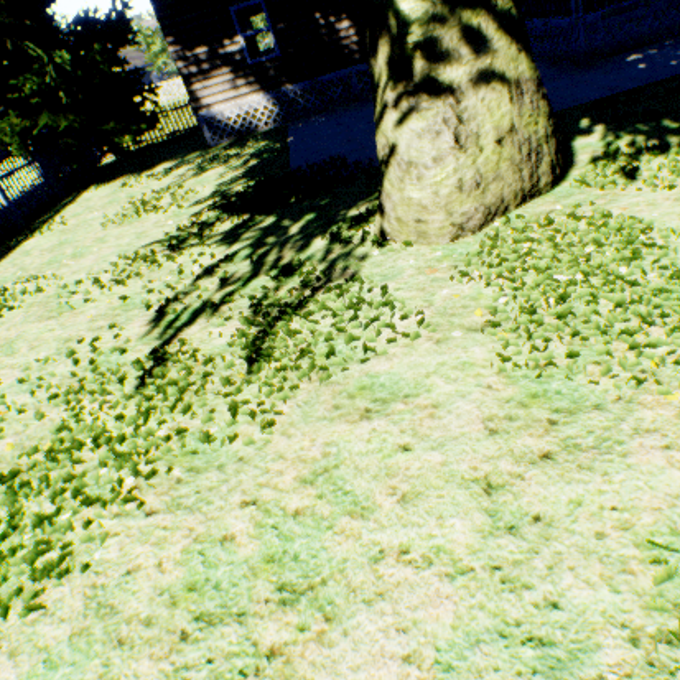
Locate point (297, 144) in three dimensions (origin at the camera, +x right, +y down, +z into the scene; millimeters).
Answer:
(-1087, -5144, 13502)

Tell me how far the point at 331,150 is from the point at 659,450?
406 inches

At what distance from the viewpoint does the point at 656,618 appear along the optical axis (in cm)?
228

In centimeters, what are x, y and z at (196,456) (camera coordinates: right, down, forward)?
(-107, 87, 414)

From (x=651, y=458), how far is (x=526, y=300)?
186 centimetres

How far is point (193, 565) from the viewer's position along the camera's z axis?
10.9 feet

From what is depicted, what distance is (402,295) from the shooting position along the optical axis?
5.27m

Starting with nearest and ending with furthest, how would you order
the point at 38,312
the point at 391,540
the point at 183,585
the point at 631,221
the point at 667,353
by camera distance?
the point at 391,540, the point at 183,585, the point at 667,353, the point at 631,221, the point at 38,312

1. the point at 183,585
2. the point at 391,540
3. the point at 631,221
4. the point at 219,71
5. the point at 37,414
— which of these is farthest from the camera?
the point at 219,71

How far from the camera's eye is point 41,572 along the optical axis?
3585 millimetres

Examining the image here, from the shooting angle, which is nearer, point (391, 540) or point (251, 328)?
point (391, 540)

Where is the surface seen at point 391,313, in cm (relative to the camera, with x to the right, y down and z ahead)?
(50, -27, 505)

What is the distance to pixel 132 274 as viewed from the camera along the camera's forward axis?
8.27 m

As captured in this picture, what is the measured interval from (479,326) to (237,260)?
4.12 m

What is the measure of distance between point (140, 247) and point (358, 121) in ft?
24.4

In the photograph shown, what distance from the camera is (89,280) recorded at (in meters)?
8.59

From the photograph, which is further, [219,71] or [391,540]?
[219,71]

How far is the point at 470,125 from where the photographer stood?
5.77m

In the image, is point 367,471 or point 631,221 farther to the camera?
point 631,221

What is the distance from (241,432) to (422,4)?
469cm

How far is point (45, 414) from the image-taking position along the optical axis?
5313mm

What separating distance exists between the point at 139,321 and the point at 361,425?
390 cm

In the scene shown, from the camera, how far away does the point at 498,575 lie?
2.66 meters
